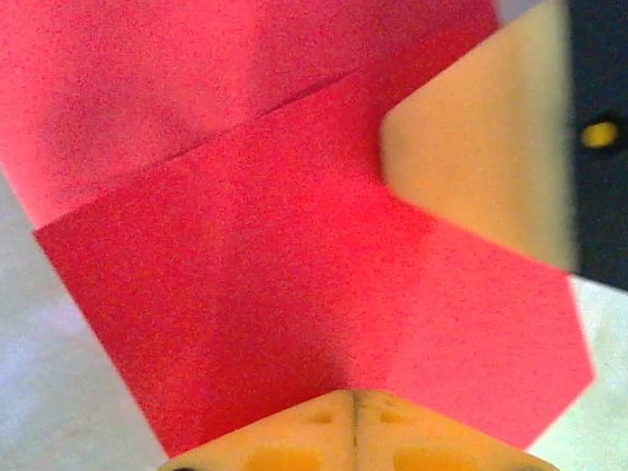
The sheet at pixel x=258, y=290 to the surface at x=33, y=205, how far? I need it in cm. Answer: Roughly 3.5 cm
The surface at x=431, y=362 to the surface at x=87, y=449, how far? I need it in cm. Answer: Roughly 6.5 cm
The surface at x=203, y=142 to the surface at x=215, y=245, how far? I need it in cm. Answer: Roughly 1.7 cm
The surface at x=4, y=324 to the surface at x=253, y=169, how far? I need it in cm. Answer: Roughly 4.1 cm
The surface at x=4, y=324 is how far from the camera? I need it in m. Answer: Roughly 0.072 m
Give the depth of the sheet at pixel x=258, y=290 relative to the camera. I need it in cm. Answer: Roughly 8.8 cm
